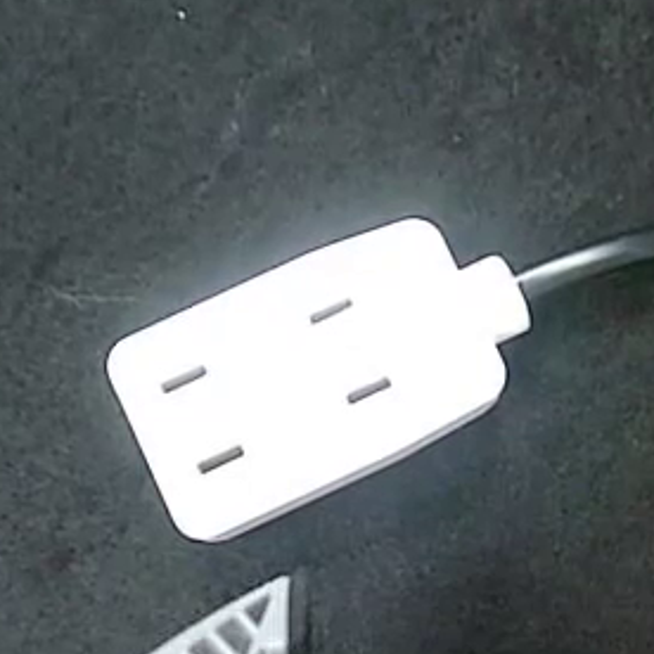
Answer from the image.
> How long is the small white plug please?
5.6 cm
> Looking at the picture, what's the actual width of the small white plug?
3.0 cm
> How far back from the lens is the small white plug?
14.3 cm
